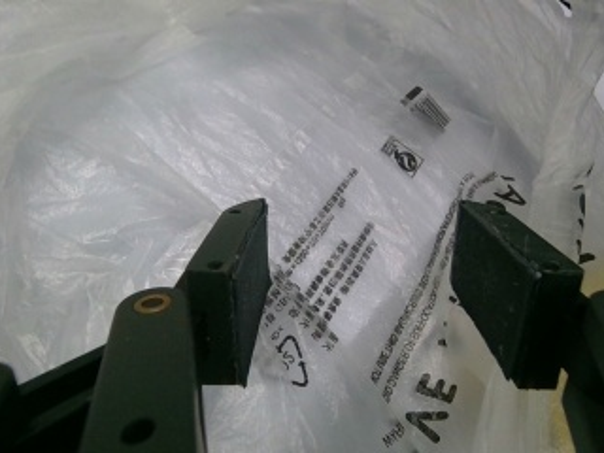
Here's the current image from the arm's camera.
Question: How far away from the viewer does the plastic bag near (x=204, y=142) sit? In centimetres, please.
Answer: 17.2 centimetres.

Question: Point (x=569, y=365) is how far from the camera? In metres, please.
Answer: 0.076 metres.

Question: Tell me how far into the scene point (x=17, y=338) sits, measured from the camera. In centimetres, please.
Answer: 11.7 centimetres.

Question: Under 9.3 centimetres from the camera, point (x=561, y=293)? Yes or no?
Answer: Yes.

